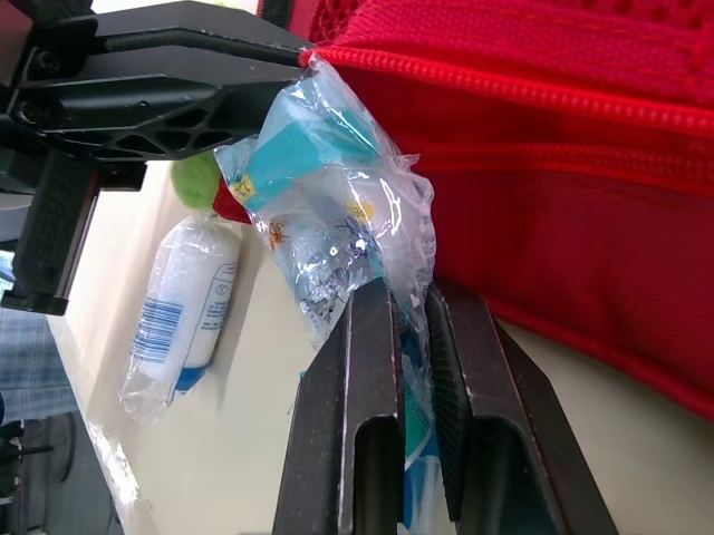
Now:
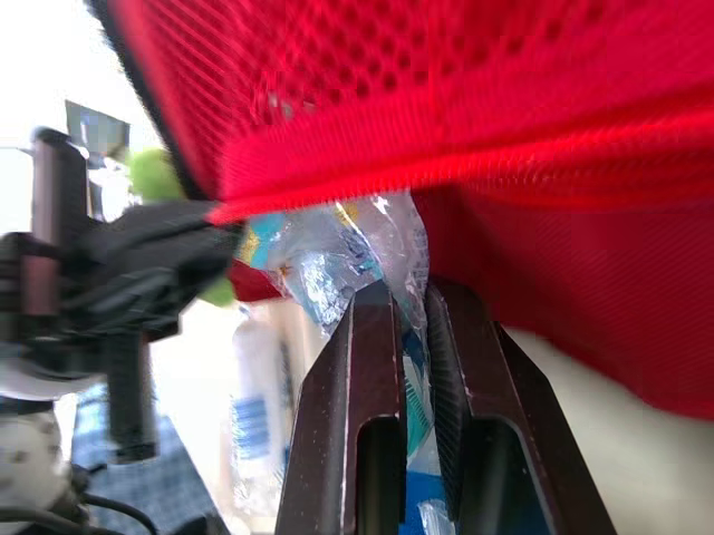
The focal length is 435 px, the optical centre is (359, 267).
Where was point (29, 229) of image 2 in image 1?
out of view
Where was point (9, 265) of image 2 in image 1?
out of view
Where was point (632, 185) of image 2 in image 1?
on the gripper
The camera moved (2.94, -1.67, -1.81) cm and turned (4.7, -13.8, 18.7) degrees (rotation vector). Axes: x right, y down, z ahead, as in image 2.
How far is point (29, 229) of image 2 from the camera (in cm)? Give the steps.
Same point in image 1: out of view, so can't triangulate
Depth ~ 14.5 cm
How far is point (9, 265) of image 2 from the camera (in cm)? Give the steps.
Same point in image 1: out of view, so can't triangulate
Depth ~ 13.1 cm
